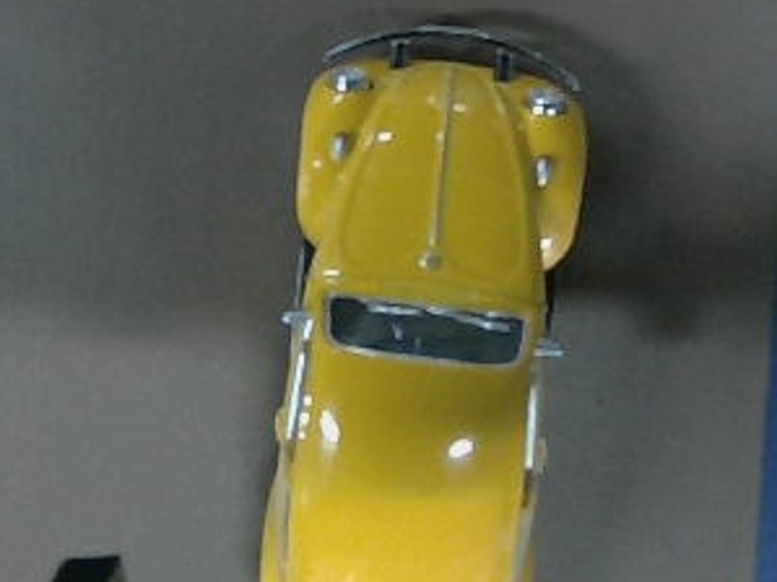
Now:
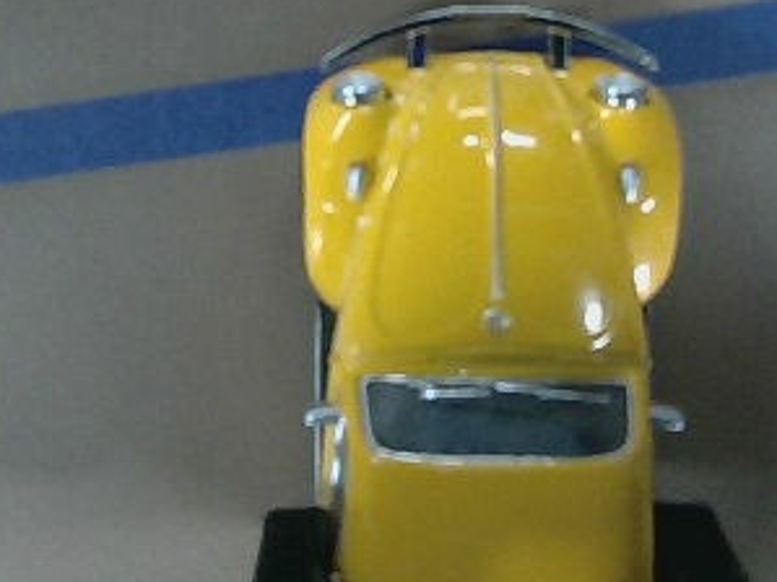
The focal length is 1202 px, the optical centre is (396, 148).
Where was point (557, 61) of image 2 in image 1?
moved
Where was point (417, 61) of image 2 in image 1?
moved
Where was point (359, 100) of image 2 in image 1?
moved
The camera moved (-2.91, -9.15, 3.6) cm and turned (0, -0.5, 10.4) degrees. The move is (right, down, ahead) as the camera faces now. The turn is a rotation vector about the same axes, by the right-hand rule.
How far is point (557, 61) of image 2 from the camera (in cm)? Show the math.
Match in image 1: it moved, so can't triangulate
Depth ≈ 16.0 cm
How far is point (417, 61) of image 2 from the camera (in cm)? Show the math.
Match in image 1: it moved, so can't triangulate
Depth ≈ 16.3 cm
